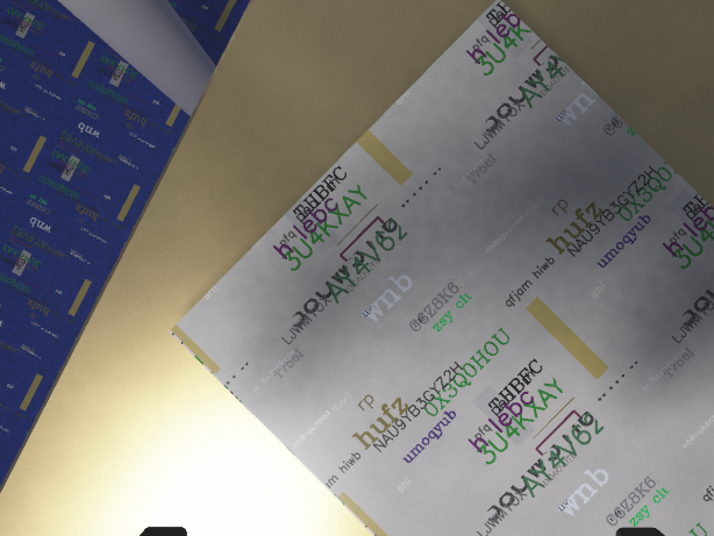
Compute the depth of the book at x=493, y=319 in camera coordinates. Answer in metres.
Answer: 0.199 metres
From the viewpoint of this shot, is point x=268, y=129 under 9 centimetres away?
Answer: no
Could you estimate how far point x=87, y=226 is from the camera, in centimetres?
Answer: 106.3 centimetres
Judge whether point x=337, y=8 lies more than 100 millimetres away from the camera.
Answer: yes
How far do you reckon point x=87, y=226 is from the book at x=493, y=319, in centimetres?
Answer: 102.6 centimetres
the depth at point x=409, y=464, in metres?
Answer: 0.199 metres
